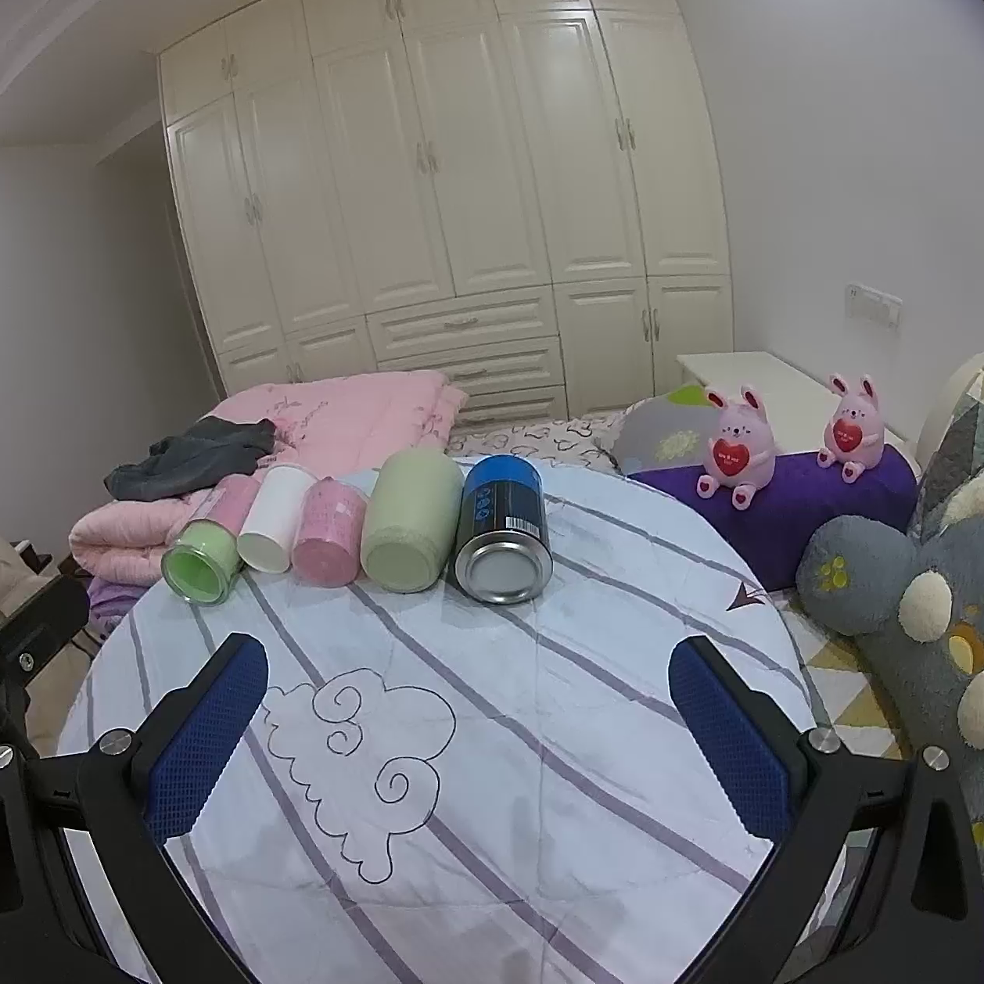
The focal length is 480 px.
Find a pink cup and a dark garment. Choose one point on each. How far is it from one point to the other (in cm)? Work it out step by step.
Pink cup: at (324, 554), depth ≈ 36.4 cm
Dark garment: at (184, 463), depth ≈ 104.1 cm
Difference across the image ≈ 59.3 cm
Depth difference = 104.1 - 36.4 = 67.7 cm
Distance = √(difference across the image² + depth difference²) = √(59.3² + 67.7²) = 90.0 cm
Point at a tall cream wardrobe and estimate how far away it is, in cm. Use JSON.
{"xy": [463, 174], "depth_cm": 157.6}
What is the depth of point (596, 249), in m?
1.692
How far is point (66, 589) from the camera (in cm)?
11.0
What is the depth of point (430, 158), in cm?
154.8
